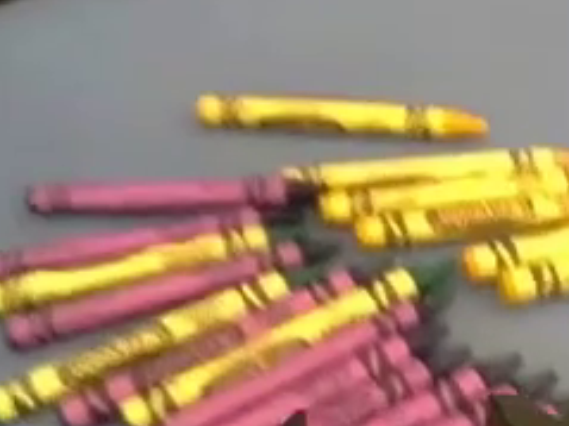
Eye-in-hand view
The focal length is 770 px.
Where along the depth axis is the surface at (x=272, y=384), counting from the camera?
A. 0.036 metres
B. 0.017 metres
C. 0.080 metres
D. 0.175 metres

D

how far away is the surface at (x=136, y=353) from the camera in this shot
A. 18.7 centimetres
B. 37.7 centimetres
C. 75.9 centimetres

A

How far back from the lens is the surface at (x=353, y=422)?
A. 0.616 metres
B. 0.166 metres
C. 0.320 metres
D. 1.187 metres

B

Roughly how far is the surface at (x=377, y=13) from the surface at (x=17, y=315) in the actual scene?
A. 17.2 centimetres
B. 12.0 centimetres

A

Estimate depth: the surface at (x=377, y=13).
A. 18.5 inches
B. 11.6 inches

B

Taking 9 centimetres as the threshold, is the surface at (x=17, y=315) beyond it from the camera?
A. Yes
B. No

A

